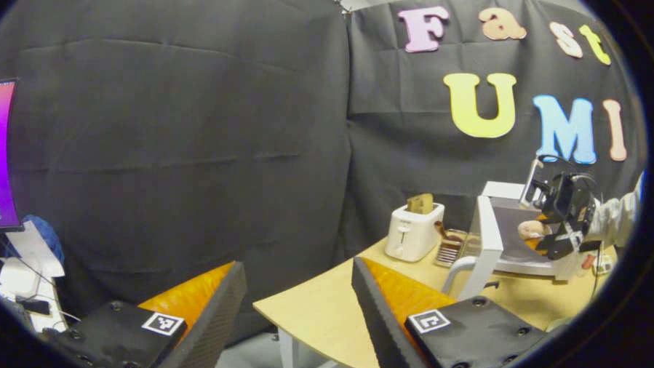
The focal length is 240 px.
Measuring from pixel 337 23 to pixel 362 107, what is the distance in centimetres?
61.8

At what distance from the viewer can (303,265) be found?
3.526 ft

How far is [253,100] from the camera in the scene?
774 mm

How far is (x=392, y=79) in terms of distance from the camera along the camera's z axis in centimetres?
107.6

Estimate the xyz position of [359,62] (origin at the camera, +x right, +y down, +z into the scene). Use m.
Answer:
(0.206, -0.787, 1.163)

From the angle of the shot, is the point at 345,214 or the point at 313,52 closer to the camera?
the point at 313,52

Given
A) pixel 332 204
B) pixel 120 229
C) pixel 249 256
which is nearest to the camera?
pixel 120 229

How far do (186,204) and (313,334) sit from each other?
0.570 metres

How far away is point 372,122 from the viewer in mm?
1153

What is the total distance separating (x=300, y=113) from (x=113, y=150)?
2.437 feet

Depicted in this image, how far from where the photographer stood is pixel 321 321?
1.393ft

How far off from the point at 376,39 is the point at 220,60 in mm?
947

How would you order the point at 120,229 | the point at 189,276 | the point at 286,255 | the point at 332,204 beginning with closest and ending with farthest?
1. the point at 120,229
2. the point at 189,276
3. the point at 286,255
4. the point at 332,204

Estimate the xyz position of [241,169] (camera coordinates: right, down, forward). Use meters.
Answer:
(-0.301, -0.054, 0.783)

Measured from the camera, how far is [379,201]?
1.218 m

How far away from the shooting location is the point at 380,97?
1.115 m

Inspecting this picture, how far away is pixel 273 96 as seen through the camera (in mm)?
836

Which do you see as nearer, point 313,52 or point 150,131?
point 150,131

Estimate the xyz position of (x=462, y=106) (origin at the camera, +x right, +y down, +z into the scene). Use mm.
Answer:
(646, -383, 897)

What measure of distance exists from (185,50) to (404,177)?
3.713 ft

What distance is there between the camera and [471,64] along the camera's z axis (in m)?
0.851

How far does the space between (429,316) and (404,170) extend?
1.108 meters

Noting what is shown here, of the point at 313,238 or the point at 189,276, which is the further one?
the point at 313,238
